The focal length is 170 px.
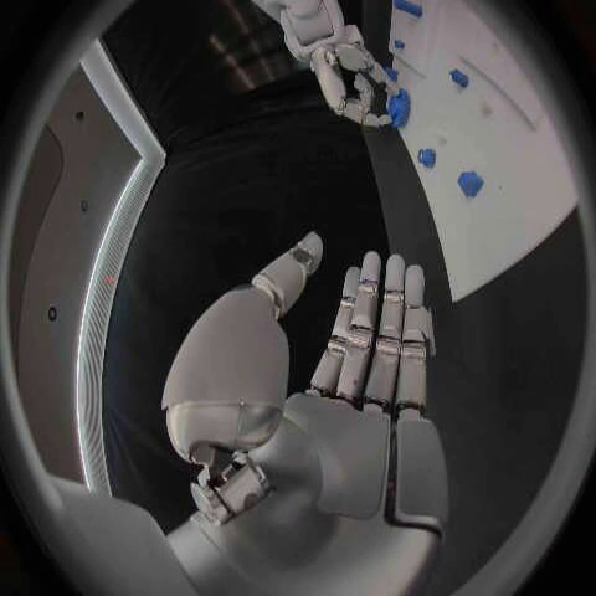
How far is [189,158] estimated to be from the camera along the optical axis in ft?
3.648

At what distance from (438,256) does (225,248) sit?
85.3 cm

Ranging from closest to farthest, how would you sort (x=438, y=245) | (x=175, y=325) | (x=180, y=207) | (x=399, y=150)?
(x=438, y=245), (x=399, y=150), (x=175, y=325), (x=180, y=207)

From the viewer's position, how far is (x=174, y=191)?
39.99 inches

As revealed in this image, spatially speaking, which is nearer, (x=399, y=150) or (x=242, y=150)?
(x=399, y=150)

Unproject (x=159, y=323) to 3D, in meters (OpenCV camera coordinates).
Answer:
(-0.770, 0.107, 0.734)

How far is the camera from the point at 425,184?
0.212 meters

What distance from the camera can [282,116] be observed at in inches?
42.51

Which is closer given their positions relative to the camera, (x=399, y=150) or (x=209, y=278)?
(x=399, y=150)

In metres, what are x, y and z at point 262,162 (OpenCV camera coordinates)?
(-0.249, -0.700, 0.947)

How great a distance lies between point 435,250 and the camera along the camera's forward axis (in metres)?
0.213

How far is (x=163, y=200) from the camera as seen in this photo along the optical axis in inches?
40.03

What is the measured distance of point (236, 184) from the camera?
928 millimetres

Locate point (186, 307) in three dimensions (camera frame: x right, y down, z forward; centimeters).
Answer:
(-57.3, 3.4, 74.2)

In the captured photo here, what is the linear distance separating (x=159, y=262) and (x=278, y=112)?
1.316 meters

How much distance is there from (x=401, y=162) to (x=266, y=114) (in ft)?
4.706

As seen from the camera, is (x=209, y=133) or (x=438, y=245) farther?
(x=209, y=133)

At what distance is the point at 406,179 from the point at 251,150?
1120mm

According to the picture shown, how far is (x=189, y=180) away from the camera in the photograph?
1.020 m

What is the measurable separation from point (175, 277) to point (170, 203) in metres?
0.590

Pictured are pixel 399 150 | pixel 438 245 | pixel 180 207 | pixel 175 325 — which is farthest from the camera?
pixel 180 207

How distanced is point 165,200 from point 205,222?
0.587 metres

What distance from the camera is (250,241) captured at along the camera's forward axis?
78.8cm
